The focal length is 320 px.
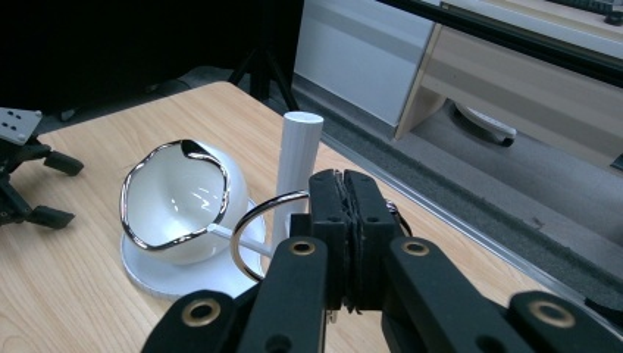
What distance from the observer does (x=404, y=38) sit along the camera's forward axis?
1.387m

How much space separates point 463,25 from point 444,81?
0.445 m

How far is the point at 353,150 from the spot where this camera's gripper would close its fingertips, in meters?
1.512

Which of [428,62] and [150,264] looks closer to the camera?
[150,264]

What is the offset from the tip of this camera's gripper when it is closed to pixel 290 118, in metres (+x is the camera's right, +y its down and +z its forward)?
(-0.019, -0.035, 0.044)

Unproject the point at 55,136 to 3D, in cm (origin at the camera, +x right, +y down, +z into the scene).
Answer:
(-40.3, -6.3, 49.8)

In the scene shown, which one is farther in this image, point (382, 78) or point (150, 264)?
point (382, 78)

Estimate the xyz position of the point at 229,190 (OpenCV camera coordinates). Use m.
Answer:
(-0.081, 0.014, 0.320)

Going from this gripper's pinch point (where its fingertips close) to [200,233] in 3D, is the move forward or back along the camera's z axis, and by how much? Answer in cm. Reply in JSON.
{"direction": "forward", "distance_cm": 18.9}

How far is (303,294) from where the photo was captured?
57 millimetres

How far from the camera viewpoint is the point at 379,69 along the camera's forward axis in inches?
60.52

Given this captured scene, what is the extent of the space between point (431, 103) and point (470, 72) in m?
0.472

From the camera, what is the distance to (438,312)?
0.052 metres

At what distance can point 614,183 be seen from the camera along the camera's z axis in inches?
65.96

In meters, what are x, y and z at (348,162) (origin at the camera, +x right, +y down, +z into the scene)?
(0.066, -0.023, 0.553)

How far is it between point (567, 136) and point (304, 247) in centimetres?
149.6

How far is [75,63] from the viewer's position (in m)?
1.219

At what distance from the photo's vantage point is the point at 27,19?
41.48 inches

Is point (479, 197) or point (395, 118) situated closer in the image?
point (479, 197)

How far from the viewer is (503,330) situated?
0.158 feet

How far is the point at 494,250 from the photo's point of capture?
1.240 m

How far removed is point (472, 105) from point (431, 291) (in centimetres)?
151.2

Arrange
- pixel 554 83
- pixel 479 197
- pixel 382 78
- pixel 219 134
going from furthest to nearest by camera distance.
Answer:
1. pixel 382 78
2. pixel 479 197
3. pixel 554 83
4. pixel 219 134

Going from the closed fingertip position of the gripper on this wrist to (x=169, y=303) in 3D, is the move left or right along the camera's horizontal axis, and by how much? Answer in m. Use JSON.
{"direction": "left", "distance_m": 0.159}

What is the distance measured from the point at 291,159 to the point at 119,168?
40.6cm

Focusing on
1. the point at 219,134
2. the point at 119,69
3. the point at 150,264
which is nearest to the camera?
the point at 150,264

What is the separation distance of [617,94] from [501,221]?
1.939 feet
